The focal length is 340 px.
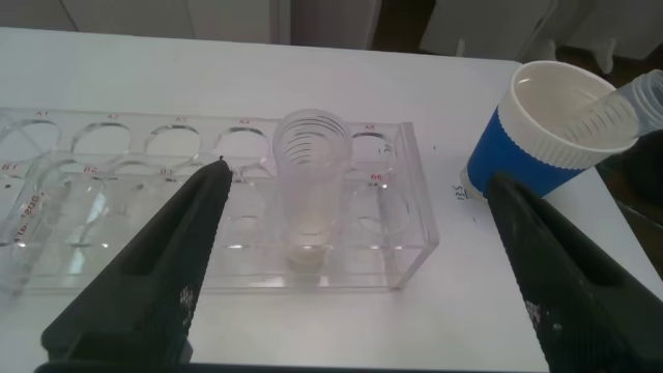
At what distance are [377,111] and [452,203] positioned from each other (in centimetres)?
10.6

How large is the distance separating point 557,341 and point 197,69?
32.0 cm

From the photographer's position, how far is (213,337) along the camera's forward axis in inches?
7.58

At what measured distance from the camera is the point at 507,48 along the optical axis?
1.350 m

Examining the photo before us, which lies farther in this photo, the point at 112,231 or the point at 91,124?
the point at 91,124

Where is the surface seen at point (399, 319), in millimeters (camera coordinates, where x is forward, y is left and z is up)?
(210, -44, -81)

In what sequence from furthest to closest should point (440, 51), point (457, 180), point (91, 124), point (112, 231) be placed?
point (440, 51), point (457, 180), point (91, 124), point (112, 231)

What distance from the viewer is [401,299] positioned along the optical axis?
0.712 feet

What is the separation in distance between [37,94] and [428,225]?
31.9cm

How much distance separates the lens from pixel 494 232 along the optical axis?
0.824ft

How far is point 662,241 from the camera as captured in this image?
1.095m

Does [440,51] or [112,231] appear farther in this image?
[440,51]

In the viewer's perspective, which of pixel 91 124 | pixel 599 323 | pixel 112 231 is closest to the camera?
pixel 599 323

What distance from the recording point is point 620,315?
68mm

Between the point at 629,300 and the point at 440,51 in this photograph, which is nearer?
the point at 629,300

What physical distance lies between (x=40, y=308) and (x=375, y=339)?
0.640 ft

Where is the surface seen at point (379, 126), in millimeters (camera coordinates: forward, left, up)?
(201, -30, 38)

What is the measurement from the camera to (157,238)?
0.283 ft

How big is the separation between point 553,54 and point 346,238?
168.8 centimetres

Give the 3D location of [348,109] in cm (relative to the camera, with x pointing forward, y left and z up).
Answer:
(30.1, -1.7, 7.3)

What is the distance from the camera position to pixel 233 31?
38.10 inches

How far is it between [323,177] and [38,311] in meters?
0.188

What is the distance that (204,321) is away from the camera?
0.643 ft
